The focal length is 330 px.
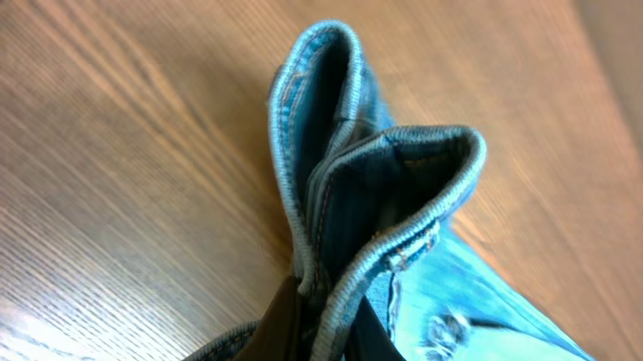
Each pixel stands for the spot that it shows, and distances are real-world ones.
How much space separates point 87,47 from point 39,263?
135mm

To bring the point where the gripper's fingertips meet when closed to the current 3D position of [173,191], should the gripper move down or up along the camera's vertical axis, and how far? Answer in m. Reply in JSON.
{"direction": "up", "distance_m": 0.027}

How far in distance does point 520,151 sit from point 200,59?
31.6 cm

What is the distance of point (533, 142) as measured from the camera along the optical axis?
0.343 meters

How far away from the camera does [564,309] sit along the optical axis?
38.5cm

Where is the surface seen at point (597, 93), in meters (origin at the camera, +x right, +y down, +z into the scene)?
(0.318, -0.102, 0.373)

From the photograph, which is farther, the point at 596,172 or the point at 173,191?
the point at 596,172

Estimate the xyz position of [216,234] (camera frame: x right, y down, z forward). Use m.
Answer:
(-0.076, 0.038, 0.234)

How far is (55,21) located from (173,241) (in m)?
0.150

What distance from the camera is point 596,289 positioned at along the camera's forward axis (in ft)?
1.327

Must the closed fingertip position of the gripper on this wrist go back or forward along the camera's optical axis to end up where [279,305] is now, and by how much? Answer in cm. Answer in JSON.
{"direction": "back", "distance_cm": 2.0}

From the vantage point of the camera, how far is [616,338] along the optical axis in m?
0.429

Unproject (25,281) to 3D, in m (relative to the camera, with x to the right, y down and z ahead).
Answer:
(-0.180, 0.061, 0.196)

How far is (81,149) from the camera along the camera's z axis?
0.201 m

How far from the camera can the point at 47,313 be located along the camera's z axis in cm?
20.1

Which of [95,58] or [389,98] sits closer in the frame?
[95,58]

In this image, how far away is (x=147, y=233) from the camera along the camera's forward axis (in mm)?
218

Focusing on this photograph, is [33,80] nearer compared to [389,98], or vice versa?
[33,80]

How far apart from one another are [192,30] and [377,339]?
0.226m

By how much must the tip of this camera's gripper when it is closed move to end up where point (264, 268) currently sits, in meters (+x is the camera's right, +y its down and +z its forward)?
(-0.043, 0.032, 0.154)

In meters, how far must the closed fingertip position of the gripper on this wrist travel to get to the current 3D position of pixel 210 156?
0.162

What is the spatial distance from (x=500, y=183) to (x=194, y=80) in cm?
29.8

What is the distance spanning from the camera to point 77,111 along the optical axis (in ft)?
0.651

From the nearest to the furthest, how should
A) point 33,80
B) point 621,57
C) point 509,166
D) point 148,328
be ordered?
1. point 33,80
2. point 148,328
3. point 509,166
4. point 621,57

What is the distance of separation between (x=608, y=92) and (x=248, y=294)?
456mm

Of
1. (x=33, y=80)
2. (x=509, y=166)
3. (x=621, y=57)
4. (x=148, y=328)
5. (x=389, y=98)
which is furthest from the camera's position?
(x=621, y=57)

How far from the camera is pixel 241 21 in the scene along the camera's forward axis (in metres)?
0.228
